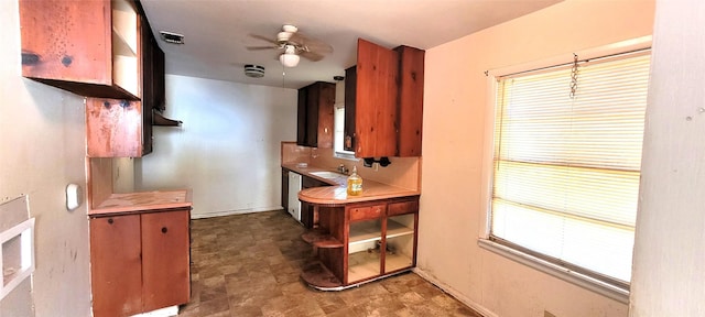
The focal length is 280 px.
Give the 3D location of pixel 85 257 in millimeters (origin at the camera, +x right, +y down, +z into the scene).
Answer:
(-1707, 630, 1813)

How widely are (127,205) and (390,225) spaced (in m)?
2.35

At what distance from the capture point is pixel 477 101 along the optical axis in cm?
224

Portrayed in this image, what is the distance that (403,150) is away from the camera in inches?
106

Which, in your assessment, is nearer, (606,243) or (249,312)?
(606,243)

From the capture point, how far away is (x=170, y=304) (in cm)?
211

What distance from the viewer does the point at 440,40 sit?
2.44m

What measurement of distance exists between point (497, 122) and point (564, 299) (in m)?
1.22

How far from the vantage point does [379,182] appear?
337 cm

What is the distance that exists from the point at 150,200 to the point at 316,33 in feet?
6.07

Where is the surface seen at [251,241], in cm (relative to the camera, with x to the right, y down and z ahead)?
(-129, 107, 364)

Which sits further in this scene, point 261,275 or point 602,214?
point 261,275

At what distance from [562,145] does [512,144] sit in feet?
1.05

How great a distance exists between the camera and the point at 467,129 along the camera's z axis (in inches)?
91.6

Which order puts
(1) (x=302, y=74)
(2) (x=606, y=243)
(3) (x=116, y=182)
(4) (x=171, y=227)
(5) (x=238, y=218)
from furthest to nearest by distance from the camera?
(5) (x=238, y=218) → (1) (x=302, y=74) → (3) (x=116, y=182) → (4) (x=171, y=227) → (2) (x=606, y=243)

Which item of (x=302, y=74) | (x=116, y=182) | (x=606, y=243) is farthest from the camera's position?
(x=302, y=74)

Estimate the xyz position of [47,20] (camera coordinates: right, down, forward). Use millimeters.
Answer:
(-1277, -579, 1189)

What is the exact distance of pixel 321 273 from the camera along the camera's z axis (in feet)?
9.03

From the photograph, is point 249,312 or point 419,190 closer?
point 249,312

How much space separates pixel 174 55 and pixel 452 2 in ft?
9.48

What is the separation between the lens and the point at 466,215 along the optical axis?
2.35 meters

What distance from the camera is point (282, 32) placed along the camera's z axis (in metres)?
2.24

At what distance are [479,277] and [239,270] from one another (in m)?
2.25
